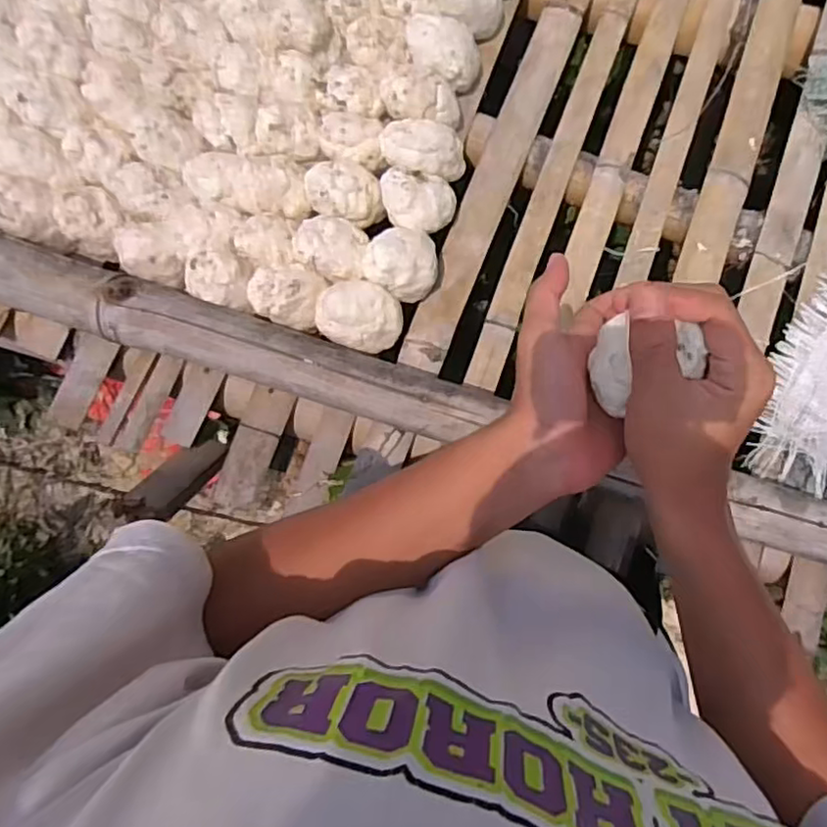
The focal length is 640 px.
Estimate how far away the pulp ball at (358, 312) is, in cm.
61.7
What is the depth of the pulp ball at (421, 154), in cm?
65.5
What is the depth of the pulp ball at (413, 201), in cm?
64.6
